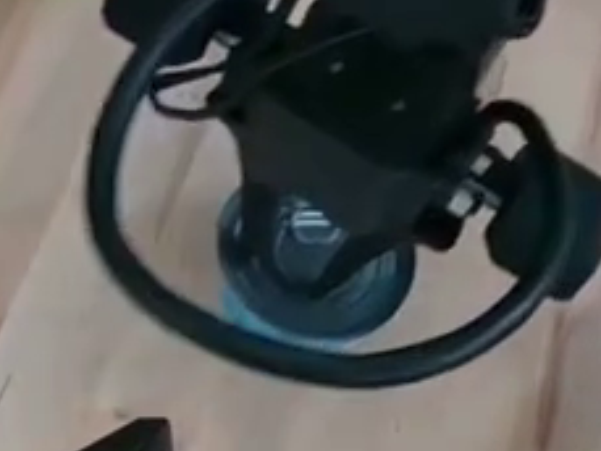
Query: So which is further, the point at (326, 182) or the can near (310, 281)?
Result: The can near (310, 281).
Query: closest to cam between the point at (379, 211) and the point at (253, 255)?
Result: The point at (379, 211).
Query: Out of the point at (392, 58) and the point at (476, 302), which one is the farther away?
Result: The point at (476, 302).
Query: I'm trying to figure out if the point at (549, 197) or the point at (457, 22) is closer to the camera. Which?
Result: The point at (457, 22).
Query: Using depth, how far is the point at (379, 211) from the can near (310, 281)?
Result: 10.4 cm.
Query: Say how far the point at (457, 22) is from the point at (392, 58).
Result: 3.0 cm.
